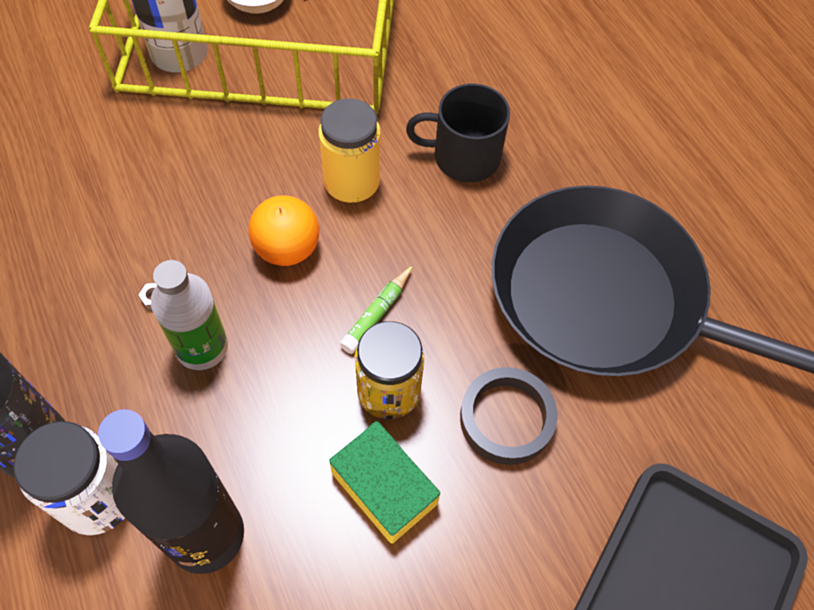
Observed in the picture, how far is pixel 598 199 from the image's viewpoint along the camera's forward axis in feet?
3.213

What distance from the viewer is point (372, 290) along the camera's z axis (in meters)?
0.951

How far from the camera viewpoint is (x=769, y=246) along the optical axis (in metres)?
0.994

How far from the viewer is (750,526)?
834 mm

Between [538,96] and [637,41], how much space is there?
0.574ft

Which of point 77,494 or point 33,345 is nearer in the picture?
point 77,494

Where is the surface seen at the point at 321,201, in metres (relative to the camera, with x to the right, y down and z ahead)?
(-0.103, -0.125, 1.006)

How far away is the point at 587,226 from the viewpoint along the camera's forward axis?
39.18 inches

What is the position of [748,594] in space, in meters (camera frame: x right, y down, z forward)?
(0.328, 0.278, 0.804)

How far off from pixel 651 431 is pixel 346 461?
324 mm

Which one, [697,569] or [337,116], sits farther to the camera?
[337,116]

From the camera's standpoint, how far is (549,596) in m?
0.801

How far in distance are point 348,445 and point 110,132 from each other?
1.712ft

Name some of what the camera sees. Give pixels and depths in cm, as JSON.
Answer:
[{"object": "pan", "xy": [612, 284], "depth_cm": 95.9}, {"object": "sponge", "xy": [384, 481], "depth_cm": 80.9}]

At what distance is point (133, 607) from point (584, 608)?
42.1cm

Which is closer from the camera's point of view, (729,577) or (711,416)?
(729,577)

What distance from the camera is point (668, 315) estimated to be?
0.942 metres

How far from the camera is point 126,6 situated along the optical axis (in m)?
1.085
